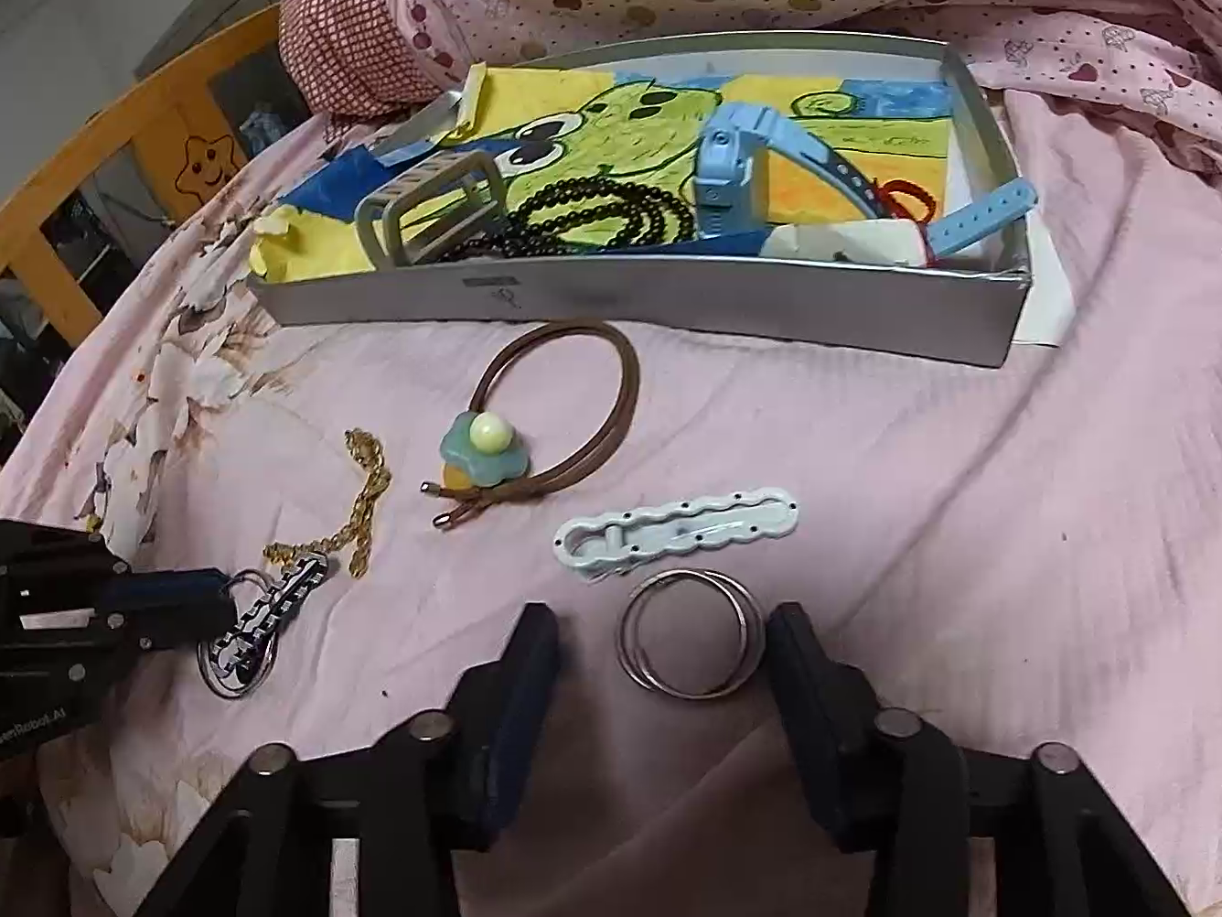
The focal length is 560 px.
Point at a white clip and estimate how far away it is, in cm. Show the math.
Pixel: (603, 545)
Opposite edges: (555, 554), (797, 507)
Span in the image = sqrt((797 - 555)^2 + (554 - 507)^2) = 247 px
Real span: about 5.9 cm
Depth = focal length * real span / span in the image = 560 * 5.9 / 247 = 13.4 cm
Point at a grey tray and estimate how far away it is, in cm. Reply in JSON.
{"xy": [958, 309], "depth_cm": 12.7}
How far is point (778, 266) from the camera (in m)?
0.135
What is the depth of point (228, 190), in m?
0.384
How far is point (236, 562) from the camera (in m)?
0.160
